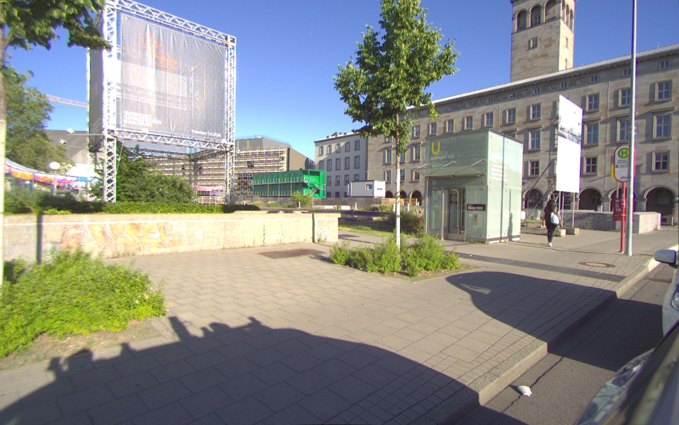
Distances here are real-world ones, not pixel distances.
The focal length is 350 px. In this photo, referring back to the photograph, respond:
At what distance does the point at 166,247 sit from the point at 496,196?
11650 millimetres

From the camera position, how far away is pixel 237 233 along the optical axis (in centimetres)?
972

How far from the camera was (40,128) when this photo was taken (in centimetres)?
6339

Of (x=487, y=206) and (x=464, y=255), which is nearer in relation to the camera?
(x=464, y=255)

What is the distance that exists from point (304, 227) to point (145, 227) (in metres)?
4.61

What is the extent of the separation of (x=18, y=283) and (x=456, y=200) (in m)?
14.6

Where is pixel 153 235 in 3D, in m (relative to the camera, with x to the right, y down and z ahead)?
(-4.30, 0.61, 8.31)

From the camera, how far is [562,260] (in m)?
9.39

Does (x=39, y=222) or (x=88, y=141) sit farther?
(x=88, y=141)

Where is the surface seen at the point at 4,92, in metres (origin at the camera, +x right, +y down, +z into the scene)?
(-3.60, -1.22, 3.83)

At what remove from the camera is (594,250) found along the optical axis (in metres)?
11.6

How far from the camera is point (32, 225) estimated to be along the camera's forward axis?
6840 mm

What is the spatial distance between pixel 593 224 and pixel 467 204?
55.0 ft

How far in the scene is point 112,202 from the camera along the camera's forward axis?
13.6 m

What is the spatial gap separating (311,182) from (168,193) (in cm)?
6031

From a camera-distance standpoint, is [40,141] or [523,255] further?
[40,141]

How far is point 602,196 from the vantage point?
4965 cm

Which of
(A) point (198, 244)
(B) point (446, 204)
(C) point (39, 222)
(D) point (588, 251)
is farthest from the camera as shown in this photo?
(B) point (446, 204)

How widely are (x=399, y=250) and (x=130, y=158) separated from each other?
45.4ft

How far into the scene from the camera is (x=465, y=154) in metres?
13.9

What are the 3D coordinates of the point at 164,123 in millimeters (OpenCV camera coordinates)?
(-7068, -3378, 14545)

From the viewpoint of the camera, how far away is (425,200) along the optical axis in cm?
1515

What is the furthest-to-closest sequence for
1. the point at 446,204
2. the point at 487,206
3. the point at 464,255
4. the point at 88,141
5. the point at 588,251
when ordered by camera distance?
the point at 88,141
the point at 446,204
the point at 487,206
the point at 588,251
the point at 464,255
